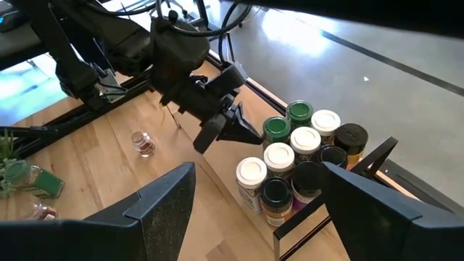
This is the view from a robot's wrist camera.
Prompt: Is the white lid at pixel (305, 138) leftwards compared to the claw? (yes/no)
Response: No.

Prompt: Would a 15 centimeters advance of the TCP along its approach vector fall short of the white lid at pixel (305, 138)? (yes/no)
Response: Yes.

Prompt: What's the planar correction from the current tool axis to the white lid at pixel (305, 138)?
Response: 9.4 centimeters right / 7.9 centimeters down.

